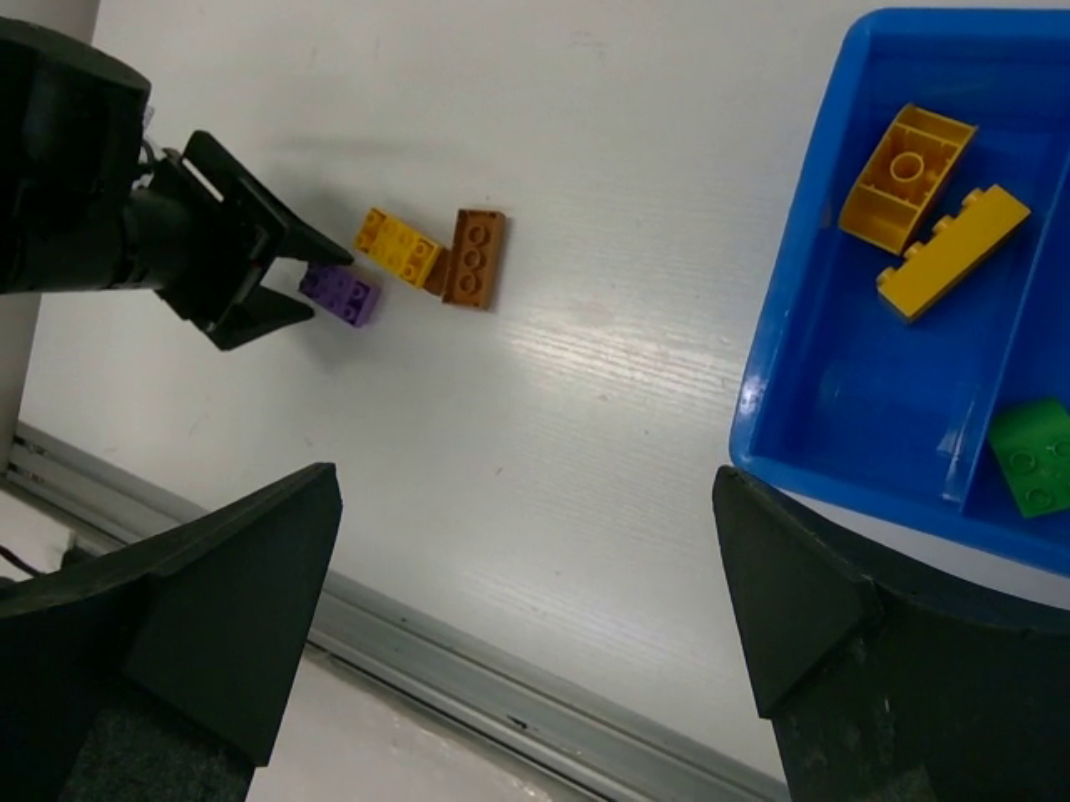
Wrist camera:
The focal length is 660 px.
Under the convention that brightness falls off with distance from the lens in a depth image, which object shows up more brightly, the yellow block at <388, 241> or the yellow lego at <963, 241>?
the yellow lego
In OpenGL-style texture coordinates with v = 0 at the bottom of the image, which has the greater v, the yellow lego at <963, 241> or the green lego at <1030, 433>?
the yellow lego
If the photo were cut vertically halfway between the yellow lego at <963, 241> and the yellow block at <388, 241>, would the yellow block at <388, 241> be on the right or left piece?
left
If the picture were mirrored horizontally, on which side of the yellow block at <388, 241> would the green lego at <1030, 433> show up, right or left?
left
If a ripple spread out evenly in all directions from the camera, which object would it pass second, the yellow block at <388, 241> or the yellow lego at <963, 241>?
the yellow block
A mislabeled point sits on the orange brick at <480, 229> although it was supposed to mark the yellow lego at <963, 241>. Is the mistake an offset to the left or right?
left
